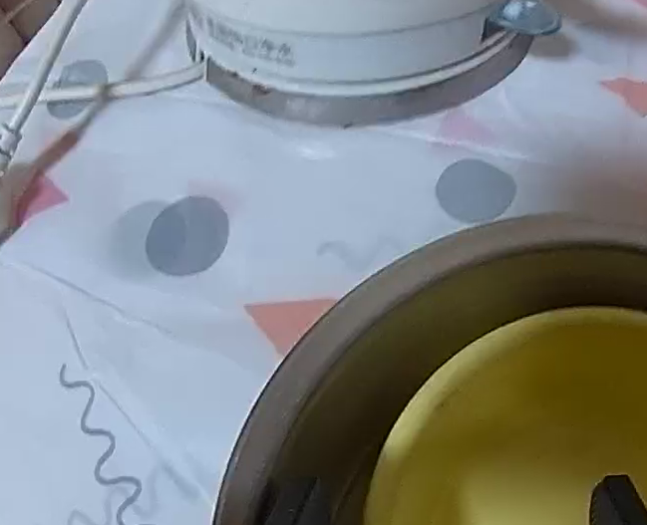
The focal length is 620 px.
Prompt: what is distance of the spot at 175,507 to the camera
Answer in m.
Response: The spot at 175,507 sits about 0.167 metres away.

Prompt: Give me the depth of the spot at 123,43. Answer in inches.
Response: Looks like 10.2 inches.

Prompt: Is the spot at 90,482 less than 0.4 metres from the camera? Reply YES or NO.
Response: YES.

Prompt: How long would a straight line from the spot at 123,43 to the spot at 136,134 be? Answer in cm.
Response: 6.0 centimetres or so.

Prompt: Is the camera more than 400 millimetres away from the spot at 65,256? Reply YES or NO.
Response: NO.

